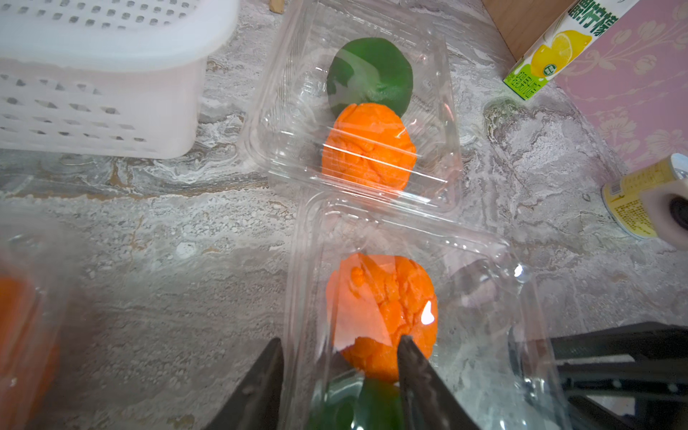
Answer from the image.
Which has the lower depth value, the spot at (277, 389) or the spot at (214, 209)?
The spot at (277, 389)
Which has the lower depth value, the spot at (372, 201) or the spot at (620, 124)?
The spot at (372, 201)
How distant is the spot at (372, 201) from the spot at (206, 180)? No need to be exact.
Approximately 125 mm
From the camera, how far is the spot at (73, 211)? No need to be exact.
Approximately 140 mm
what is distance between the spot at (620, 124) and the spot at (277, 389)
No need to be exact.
Approximately 622 mm
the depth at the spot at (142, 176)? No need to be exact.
Approximately 159 mm
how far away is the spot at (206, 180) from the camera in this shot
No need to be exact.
Approximately 170 mm
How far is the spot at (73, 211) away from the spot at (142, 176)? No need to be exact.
Approximately 38 mm
